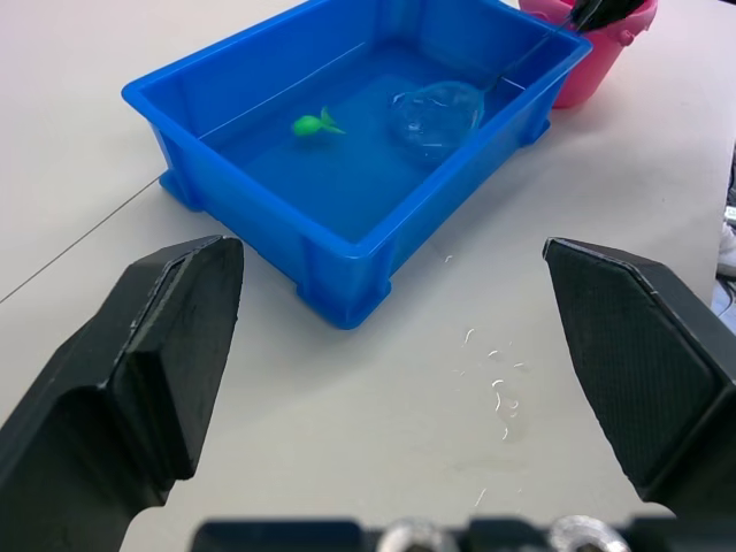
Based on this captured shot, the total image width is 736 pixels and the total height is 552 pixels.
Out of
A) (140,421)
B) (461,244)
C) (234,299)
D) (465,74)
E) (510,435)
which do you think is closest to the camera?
(140,421)

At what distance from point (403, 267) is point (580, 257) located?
6.70 inches

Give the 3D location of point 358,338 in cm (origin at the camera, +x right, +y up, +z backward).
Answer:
(-0.4, -3.1, -22.3)

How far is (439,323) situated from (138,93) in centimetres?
18.8

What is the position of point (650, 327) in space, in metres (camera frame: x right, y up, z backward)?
(0.041, -0.008, -0.065)

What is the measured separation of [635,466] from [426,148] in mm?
257

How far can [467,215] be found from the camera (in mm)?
281

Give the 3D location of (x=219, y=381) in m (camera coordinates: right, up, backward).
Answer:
(-0.026, -0.019, -0.080)

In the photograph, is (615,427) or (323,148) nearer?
(615,427)

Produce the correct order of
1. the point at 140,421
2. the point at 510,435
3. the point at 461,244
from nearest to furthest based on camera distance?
the point at 140,421 → the point at 510,435 → the point at 461,244

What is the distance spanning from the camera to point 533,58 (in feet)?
1.012

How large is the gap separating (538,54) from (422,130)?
0.095 meters

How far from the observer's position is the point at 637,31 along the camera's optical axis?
0.950 feet

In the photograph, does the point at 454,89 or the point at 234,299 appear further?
the point at 454,89

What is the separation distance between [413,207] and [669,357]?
0.433ft

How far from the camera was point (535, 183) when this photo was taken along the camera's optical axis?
12.06 inches

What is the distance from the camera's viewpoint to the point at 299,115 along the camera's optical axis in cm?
30.5

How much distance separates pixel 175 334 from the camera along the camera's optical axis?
61 millimetres

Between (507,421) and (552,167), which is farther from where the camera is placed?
(552,167)

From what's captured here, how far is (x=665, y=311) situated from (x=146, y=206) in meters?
0.259

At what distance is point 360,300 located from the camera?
0.709 ft

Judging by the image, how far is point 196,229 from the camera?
0.820 feet

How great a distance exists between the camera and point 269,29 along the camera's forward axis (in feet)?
0.875
